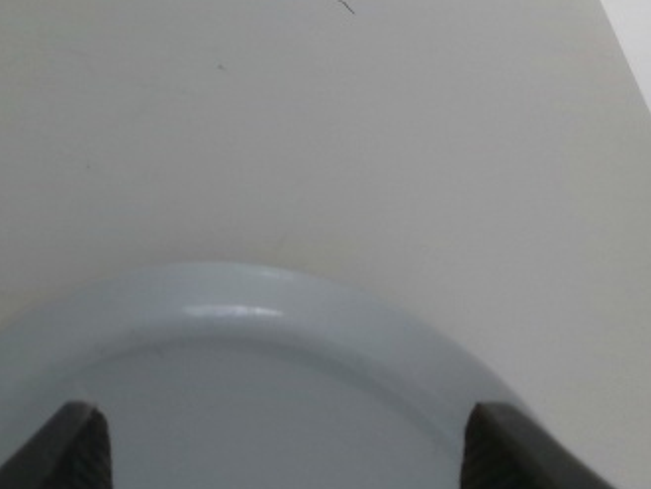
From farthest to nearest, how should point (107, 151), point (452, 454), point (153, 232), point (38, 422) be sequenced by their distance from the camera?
point (107, 151), point (153, 232), point (452, 454), point (38, 422)

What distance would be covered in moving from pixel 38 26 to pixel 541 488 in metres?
0.376

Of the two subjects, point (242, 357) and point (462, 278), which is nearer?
point (242, 357)

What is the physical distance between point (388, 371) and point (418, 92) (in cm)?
20.1

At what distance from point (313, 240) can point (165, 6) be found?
0.583 ft

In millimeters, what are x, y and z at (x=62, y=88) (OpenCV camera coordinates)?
(-115, -68, 381)

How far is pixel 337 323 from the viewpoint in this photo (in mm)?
299

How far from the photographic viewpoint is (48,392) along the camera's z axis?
0.255 m

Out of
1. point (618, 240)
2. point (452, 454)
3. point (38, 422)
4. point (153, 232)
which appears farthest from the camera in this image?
point (618, 240)

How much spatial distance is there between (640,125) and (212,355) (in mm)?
301

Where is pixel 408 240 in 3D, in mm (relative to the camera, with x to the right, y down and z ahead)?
(33, -2, 367)

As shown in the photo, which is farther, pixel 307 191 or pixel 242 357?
pixel 307 191

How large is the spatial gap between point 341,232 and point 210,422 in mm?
118

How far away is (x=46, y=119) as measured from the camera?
14.28 inches

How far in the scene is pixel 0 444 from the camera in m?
0.239

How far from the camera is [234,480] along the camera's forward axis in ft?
0.832

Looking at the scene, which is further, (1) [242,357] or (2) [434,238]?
(2) [434,238]

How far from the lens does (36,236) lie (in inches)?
12.30

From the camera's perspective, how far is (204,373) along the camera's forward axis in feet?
0.910

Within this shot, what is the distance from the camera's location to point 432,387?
0.292 meters

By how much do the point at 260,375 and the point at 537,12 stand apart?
1.202 feet

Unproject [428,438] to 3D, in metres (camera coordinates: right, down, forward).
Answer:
(0.032, 0.060, 0.283)

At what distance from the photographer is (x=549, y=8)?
570mm
